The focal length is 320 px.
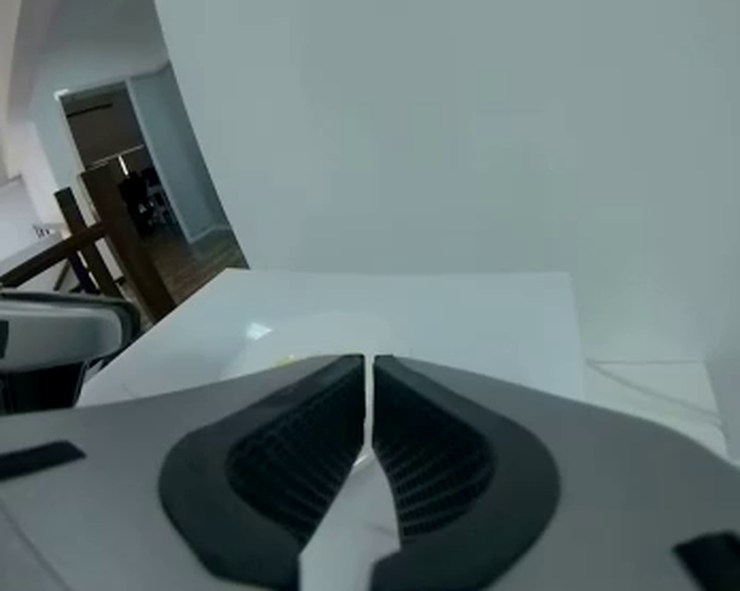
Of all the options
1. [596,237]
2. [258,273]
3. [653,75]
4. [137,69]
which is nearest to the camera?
[653,75]

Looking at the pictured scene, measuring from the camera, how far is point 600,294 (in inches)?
14.37

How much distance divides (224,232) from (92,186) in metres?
2.93

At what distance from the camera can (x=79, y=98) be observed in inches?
96.35

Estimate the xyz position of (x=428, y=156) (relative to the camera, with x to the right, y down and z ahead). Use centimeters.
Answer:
(7.1, -16.4, 35.6)

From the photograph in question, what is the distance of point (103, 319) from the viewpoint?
142 millimetres

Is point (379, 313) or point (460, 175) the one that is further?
point (460, 175)

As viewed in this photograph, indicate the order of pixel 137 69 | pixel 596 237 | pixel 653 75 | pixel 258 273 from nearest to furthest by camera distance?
pixel 653 75, pixel 596 237, pixel 258 273, pixel 137 69

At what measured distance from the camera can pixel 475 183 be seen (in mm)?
352

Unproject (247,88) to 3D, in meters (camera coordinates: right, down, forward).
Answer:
(-0.197, -0.313, 0.413)

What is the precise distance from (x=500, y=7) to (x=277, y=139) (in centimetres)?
36.5

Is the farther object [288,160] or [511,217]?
[288,160]

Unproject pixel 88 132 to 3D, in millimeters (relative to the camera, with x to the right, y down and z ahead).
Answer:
(-3372, -1670, 2730)

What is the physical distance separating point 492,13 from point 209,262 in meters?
3.63

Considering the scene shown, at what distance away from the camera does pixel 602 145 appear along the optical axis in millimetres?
258

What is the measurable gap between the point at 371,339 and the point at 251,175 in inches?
16.54

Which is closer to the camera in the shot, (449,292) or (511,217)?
(449,292)

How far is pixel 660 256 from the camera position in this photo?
11.74 inches

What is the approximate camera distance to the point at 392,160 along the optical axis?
0.38m

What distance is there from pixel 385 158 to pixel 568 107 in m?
0.23

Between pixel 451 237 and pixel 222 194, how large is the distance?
0.48 meters

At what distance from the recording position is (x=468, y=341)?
0.813 feet

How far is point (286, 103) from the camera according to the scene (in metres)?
0.40
